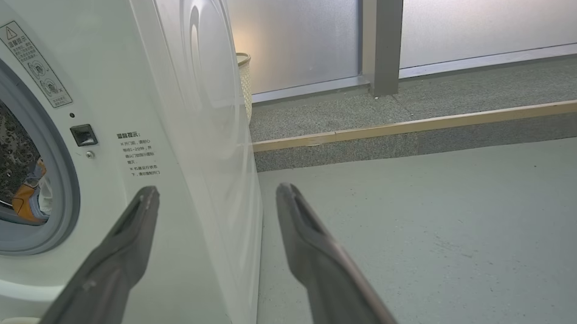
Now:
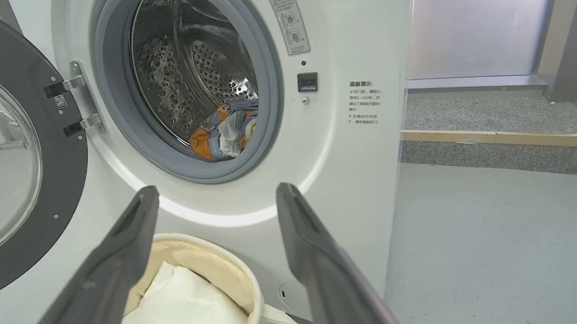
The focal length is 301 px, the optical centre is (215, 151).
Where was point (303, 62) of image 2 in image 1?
[71, 115]
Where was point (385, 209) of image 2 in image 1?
[200, 255]
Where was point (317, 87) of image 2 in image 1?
[96, 140]
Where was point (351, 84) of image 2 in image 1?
[119, 136]
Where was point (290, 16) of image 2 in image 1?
[37, 66]
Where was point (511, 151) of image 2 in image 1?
[350, 145]
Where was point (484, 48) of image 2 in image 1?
[318, 57]
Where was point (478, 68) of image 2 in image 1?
[317, 75]
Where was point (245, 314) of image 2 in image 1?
out of view
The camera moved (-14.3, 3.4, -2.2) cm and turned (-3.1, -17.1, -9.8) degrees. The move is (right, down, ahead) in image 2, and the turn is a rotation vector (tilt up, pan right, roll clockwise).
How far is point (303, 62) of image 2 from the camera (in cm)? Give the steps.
Match in image 1: (71, 115)
Lens distortion: small
Without the rotation = (71, 115) rotated by (3.1, 17.1, 9.8) degrees = (178, 87)
Disparity in x = 178 - 303 = -125 px
Pixels from centre = 178 - 215 = -37 px
Depth = (focal length * move right - pixels from centre * move ahead) / disparity = (301 * (-14.3) - (-37) * (-2.2)) / (-125) = (-4304.3 - 81.4) / (-125) = -4385.7 / (-125) = 35.1 cm
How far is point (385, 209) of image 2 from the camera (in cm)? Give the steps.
Match in image 1: (200, 255)
Lens distortion: small
Without the rotation = (200, 255) rotated by (3.1, 17.1, 9.8) degrees = (274, 243)
Disparity in x = 274 - 385 = -111 px
Pixels from centre = 274 - 215 = 59 px
Depth = (focal length * move right - pixels from centre * move ahead) / disparity = (301 * (-14.3) - 59 * (-2.2)) / (-111) = (-4304.3 - (-129.8)) / (-111) = -4174.5 / (-111) = 37.6 cm
